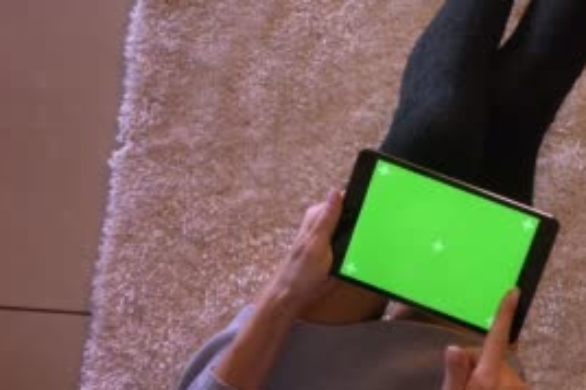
**Question:** Please, the length of the tablet at pixel (x=438, y=242)?
**Answer:** Approx. 0.21 meters

**Question:** What's the minimum gripper opening that fits around the tablet at pixel (x=438, y=242)?
**Answer:** Approx. 0.14 meters

**Question:** Guess how far the tablet at pixel (x=438, y=242) is from the lens.
**Answer:** Approx. 1.30 meters

